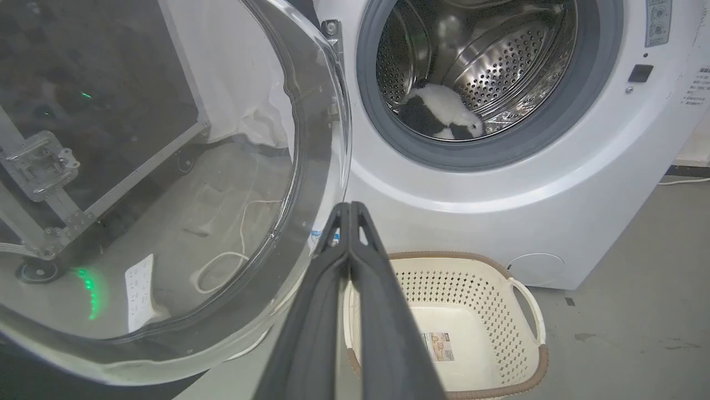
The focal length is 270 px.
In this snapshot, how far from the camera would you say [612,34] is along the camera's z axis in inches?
12.18

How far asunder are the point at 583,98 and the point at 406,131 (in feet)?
0.828

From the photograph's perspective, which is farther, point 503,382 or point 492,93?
point 492,93

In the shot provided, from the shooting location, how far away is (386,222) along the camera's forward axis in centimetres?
55.3

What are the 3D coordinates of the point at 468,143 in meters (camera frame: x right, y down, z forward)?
(0.207, -0.090, 0.487)

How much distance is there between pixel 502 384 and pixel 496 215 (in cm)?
29.2

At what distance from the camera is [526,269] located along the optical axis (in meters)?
0.564

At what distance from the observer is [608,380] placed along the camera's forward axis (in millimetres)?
466

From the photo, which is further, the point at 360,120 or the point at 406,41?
the point at 406,41

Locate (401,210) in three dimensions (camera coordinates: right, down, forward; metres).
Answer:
(0.092, 0.034, 0.527)

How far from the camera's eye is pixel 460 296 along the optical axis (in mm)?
580

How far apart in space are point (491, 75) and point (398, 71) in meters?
0.233

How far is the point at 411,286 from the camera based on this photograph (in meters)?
0.581

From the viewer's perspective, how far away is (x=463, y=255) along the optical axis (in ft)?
1.732

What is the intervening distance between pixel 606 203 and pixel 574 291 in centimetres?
29.5

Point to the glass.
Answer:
(167, 223)

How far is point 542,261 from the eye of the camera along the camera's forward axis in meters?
0.541
